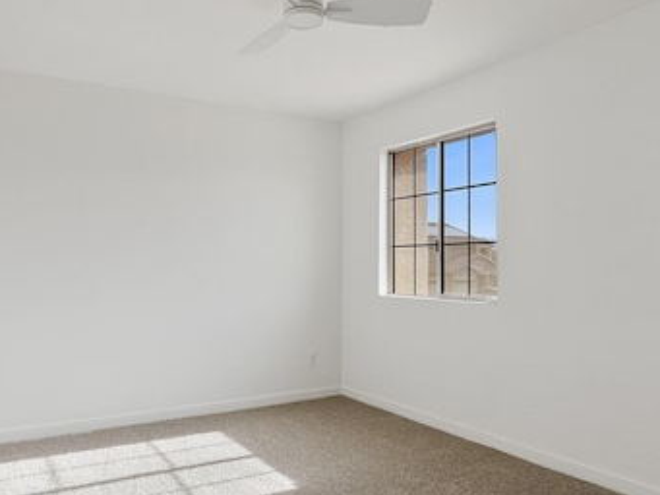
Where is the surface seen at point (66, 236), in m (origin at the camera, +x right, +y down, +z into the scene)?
(-1.81, -0.07, 3.92)

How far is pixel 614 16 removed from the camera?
3.07 m

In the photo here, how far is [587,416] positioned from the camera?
3.18 m

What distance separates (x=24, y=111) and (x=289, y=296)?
2414 mm

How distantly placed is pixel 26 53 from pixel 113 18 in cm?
86

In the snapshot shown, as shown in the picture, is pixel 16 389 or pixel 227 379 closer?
pixel 16 389

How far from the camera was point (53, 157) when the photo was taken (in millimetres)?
3881

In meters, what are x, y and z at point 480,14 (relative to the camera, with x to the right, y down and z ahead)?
(0.76, -1.19, 3.02)

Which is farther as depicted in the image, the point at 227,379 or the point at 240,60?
the point at 227,379

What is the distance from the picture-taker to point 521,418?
3.54 meters

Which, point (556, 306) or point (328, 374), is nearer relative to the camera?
point (556, 306)

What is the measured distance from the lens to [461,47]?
3.46m

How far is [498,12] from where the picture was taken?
300cm

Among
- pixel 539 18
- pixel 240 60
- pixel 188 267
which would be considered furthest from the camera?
pixel 188 267

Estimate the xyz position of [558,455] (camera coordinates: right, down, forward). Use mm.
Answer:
(1283, 1178, 3316)

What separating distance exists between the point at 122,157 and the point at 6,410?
1.88m

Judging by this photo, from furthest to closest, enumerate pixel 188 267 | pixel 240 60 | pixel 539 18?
pixel 188 267, pixel 240 60, pixel 539 18

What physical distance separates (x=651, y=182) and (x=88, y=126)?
3.49 metres

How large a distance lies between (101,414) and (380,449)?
1.96 m

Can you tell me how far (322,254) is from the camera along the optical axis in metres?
5.10

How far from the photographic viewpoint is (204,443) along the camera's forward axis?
3708 millimetres

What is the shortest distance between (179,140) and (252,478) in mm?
2538

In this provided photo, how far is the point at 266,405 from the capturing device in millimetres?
4706
